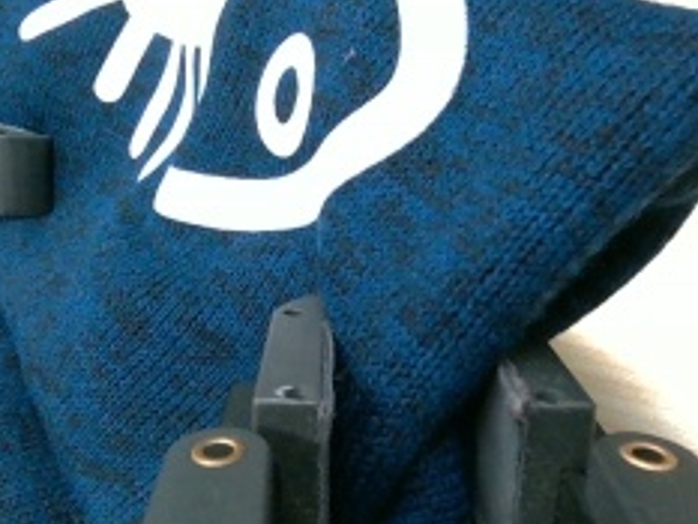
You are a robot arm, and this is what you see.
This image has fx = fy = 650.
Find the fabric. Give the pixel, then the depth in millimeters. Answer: x=399, y=223, 86 mm
